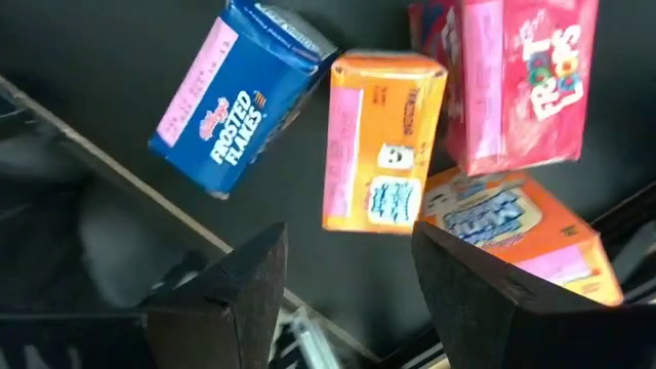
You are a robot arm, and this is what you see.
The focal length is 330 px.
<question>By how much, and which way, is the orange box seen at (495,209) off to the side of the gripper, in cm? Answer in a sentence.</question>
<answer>To line the gripper up with the orange box seen at (495,209), it needs to move 8.6 cm right.</answer>
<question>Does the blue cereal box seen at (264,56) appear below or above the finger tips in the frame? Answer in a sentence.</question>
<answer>The blue cereal box seen at (264,56) appears above the finger tips in the frame.</answer>
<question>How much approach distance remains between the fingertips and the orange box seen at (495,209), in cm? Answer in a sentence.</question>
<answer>Along the gripper's pointing direction, the orange box seen at (495,209) lies ahead of the fingertips by 7.6 cm.</answer>
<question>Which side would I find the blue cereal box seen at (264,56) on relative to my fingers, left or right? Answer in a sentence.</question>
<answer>Compared with the jaws, the blue cereal box seen at (264,56) is off to the left.</answer>
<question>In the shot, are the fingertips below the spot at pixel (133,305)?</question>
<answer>No.</answer>
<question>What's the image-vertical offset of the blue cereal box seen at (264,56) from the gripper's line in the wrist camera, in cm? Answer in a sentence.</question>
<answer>In the end effector frame, the vertical misalignment between the approach axis and the blue cereal box seen at (264,56) is 5.6 cm up.</answer>
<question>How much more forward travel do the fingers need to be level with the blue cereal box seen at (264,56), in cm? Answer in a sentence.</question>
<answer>The forward offset of the blue cereal box seen at (264,56) from the gripper's fingertips along the gripper's axis is 4.0 cm.</answer>
